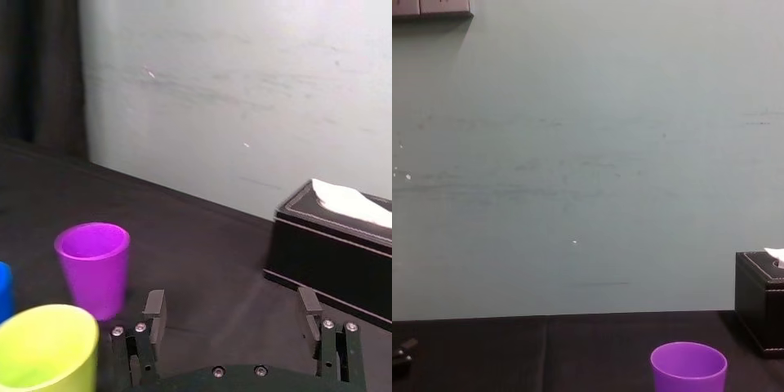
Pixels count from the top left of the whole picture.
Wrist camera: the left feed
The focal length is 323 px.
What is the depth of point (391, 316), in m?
0.327
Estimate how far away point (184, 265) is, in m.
0.414
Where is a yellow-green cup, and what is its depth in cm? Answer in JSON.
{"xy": [41, 350], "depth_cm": 22.0}
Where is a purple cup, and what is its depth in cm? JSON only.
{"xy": [95, 266], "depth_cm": 27.9}
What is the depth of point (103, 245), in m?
0.340
